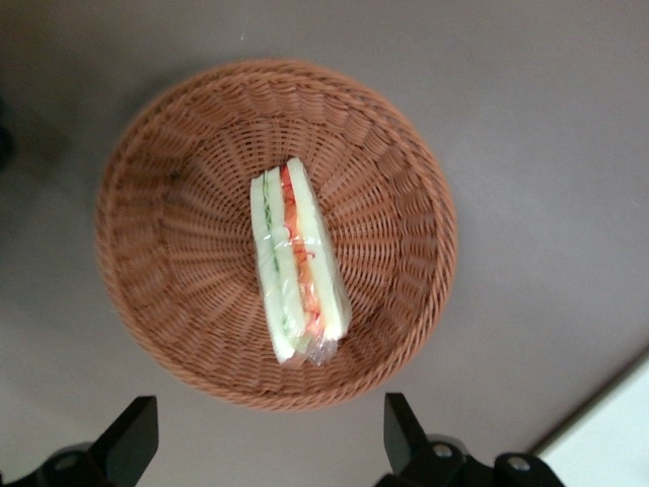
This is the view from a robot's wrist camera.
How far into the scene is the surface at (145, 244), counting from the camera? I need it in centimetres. 34 cm.
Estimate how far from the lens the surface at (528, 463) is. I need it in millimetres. 100 mm.
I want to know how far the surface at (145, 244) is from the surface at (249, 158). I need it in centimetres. 12 cm.
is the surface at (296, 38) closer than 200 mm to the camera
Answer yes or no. No.
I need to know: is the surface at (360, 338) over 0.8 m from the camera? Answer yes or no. No.
